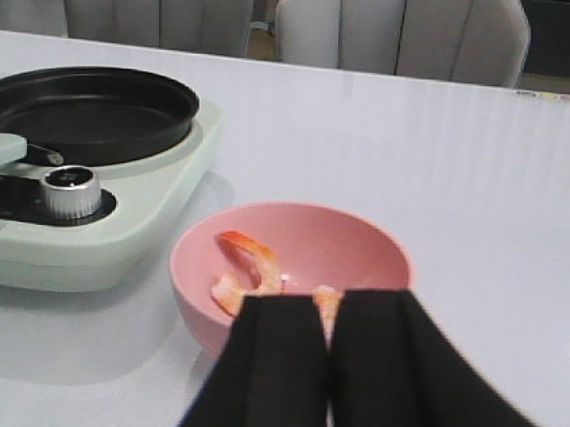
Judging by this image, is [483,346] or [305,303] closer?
[305,303]

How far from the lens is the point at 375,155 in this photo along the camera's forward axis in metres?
0.644

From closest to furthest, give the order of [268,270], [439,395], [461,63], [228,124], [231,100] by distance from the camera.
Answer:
[439,395] → [268,270] → [228,124] → [231,100] → [461,63]

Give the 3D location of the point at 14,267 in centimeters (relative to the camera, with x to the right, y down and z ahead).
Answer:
(-14.8, 2.9, 37.7)

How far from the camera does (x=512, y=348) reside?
1.325 feet

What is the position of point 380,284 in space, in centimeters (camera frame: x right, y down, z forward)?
(5.6, 4.1, 38.9)

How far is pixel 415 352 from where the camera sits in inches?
3.52

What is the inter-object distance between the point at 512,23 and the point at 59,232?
1.004m

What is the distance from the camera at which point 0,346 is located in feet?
1.252

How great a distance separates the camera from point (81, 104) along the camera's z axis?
55.3cm

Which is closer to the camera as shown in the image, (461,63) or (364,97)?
(364,97)

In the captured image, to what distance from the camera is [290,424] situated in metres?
0.079

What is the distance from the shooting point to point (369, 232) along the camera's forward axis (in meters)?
0.403

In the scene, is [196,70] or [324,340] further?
[196,70]

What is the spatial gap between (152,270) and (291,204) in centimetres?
10.6

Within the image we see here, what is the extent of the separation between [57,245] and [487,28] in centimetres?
102.8

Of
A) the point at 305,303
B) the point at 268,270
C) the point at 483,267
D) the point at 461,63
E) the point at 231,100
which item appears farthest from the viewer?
the point at 461,63

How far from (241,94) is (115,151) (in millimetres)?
346

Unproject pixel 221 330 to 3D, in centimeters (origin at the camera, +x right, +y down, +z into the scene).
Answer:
(-3.0, 5.6, 32.4)

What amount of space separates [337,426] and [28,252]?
322 millimetres

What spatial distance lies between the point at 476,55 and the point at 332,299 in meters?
0.947

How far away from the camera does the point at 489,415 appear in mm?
75

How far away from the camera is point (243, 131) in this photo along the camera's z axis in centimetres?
67.5
